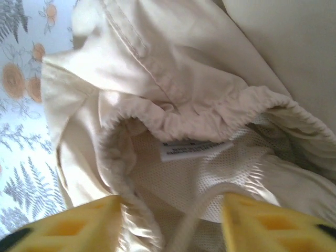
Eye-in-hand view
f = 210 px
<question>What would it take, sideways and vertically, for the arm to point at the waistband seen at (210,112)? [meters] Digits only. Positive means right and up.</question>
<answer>(0.021, 0.031)</answer>
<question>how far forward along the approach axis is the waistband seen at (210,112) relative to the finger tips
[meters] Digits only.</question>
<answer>0.033</answer>
